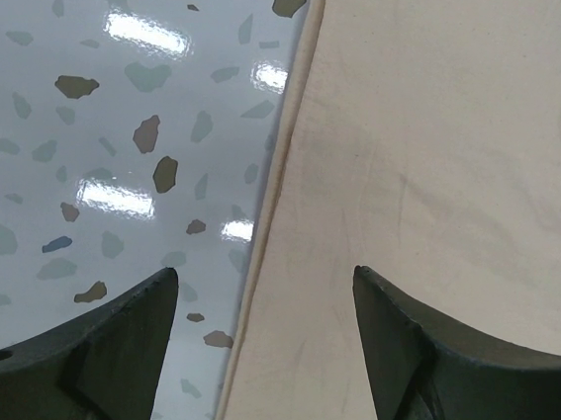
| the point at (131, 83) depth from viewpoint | 19.5cm |
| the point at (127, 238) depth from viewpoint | 21.6cm |
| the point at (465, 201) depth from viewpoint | 24.4cm |
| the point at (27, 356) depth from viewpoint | 7.2cm |
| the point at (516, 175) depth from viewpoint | 24.6cm |
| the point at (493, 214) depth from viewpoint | 25.1cm |
